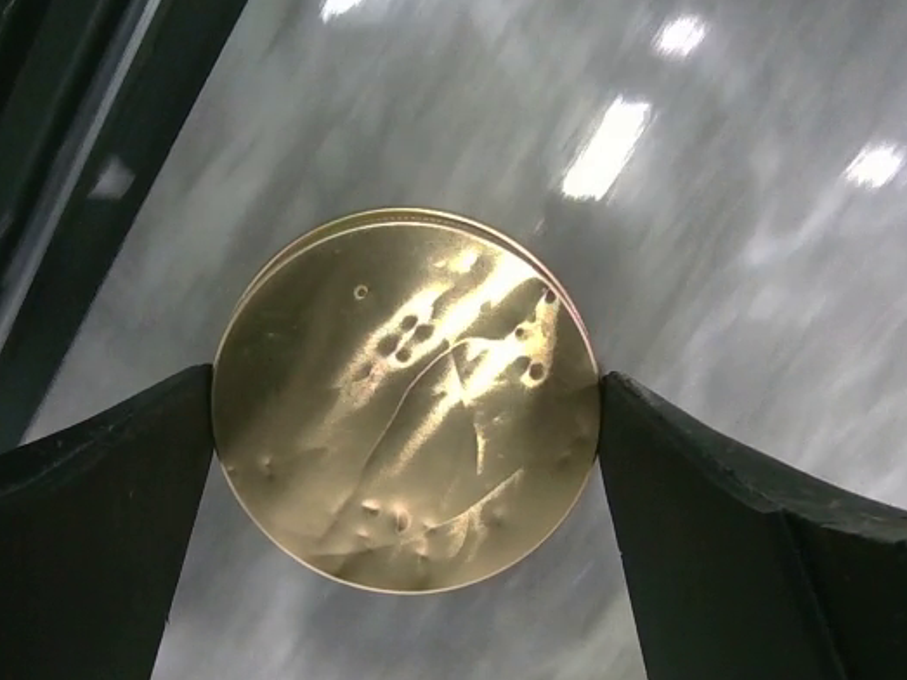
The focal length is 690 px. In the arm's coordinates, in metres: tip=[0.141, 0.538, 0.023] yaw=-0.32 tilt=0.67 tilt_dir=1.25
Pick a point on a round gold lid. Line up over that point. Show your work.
Round gold lid: pixel (408, 396)
Going straight down, the gripper lands at: (403, 386)
Error right in the image ≈ 0.002 m
Error up in the image ≈ 0.002 m
Image right, in the arm's axes = (cos(yaw), sin(yaw)) = (cos(-0.32), sin(-0.32)) = (0.949, -0.315)
Image up, in the arm's axes = (-sin(yaw), cos(yaw)) = (0.315, 0.949)
Move = error right * image right + error up * image up = 0.002 * (0.949, -0.315) + 0.002 * (0.315, 0.949) = (0.003, 0.001) m
New position = tip + move = (0.141, 0.538) + (0.003, 0.001) = (0.144, 0.539) m
Distance to move = sqrt(0.003^2 + 0.001^2) = 0.003 m
Lined up before the move (within 0.02 m)? 0.003 < 0.02, so yes
